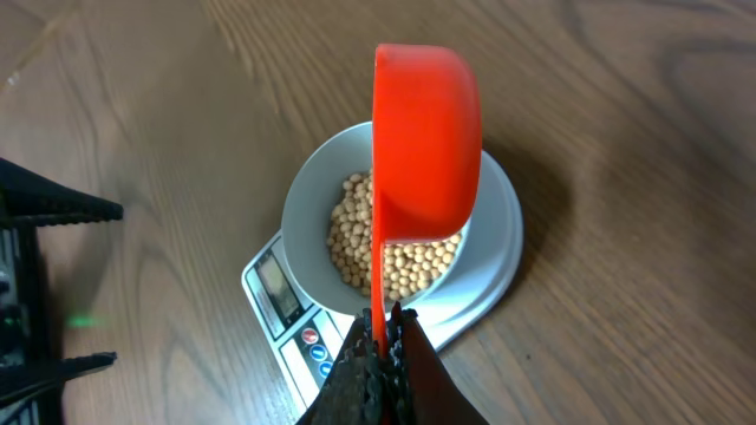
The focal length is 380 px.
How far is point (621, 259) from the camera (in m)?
0.234
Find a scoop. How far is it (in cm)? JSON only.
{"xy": [427, 102], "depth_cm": 9.5}
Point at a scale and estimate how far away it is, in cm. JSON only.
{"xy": [305, 329], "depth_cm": 29.1}
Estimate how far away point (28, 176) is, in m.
0.219
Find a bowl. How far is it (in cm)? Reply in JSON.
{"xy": [343, 158], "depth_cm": 25.7}
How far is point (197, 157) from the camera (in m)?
0.426
